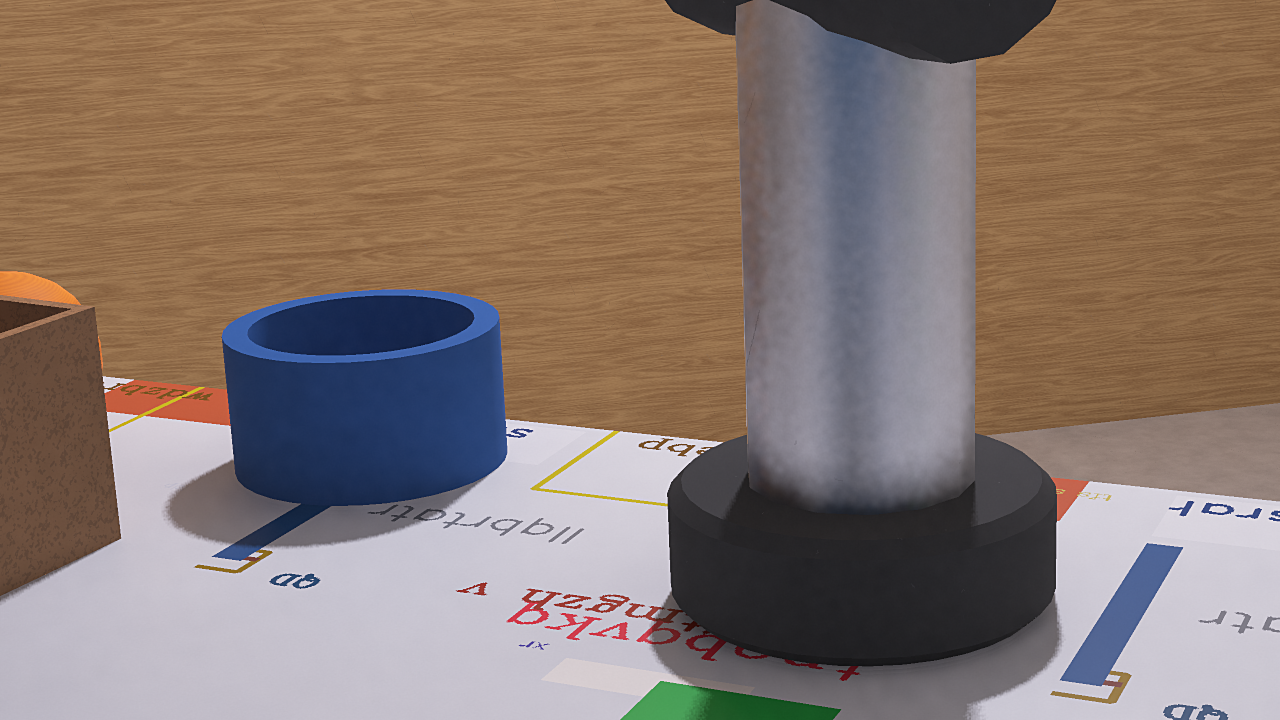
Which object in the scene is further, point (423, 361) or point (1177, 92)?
point (1177, 92)

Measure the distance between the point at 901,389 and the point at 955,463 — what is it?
0.030 meters

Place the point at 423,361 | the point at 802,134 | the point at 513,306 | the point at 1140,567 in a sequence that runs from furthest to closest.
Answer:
the point at 513,306, the point at 423,361, the point at 1140,567, the point at 802,134

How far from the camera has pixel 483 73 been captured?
132.20 inches

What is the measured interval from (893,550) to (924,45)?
0.128m

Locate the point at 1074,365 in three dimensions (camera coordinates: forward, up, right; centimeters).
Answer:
(370.8, -0.9, 74.6)

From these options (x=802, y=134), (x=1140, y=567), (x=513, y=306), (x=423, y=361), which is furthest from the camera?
(x=513, y=306)

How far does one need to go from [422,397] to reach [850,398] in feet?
0.593

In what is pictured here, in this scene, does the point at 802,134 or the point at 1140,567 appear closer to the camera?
the point at 802,134

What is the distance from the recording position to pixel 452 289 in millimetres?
3439

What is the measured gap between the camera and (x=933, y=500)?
573mm

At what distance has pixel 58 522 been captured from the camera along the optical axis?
65.0cm

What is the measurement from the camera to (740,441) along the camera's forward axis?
2.072ft

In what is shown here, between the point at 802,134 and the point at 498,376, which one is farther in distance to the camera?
the point at 498,376

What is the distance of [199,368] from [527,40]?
28.57 inches

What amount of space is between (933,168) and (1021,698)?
0.135 meters

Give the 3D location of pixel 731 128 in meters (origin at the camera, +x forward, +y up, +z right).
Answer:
(3.466, 0.371, 0.147)

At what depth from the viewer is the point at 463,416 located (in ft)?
2.310

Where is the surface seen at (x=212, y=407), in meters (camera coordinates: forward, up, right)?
(0.806, -0.018, -0.159)

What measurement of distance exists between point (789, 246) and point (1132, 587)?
0.473 feet

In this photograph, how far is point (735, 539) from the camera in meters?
0.563

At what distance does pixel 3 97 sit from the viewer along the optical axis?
3215mm

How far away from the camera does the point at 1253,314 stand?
12.319 ft
